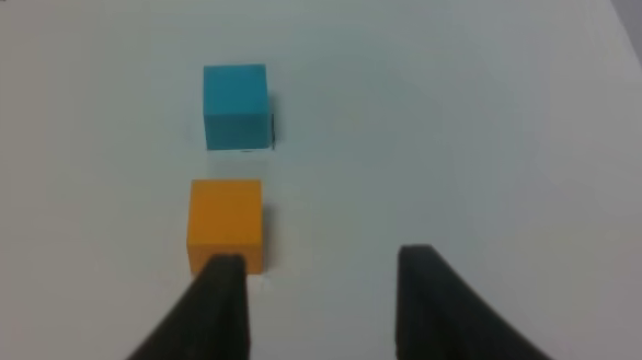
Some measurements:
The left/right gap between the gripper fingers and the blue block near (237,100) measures 4 centimetres left.
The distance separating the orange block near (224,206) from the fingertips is 24 centimetres.
